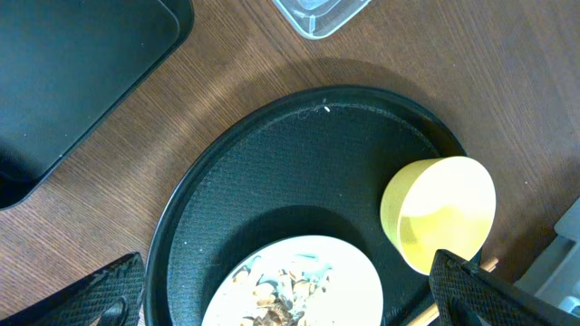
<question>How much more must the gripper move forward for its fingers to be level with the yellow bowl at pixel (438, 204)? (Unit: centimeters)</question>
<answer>20.2 cm ahead.</answer>
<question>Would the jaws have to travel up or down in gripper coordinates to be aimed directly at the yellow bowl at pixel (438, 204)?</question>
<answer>For pointing at the yellow bowl at pixel (438, 204), the required vertical shift in the end effector's frame is down.</answer>
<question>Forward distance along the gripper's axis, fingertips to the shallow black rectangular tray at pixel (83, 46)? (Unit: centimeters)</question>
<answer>Around 15.2 cm forward.</answer>
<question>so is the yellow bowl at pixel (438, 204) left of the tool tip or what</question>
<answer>No.</answer>
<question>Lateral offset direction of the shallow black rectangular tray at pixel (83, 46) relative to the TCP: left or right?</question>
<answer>Should be left.</answer>
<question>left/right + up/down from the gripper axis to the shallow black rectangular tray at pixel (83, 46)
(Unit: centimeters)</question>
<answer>Move the gripper 14.7 cm left and 5.6 cm up.</answer>
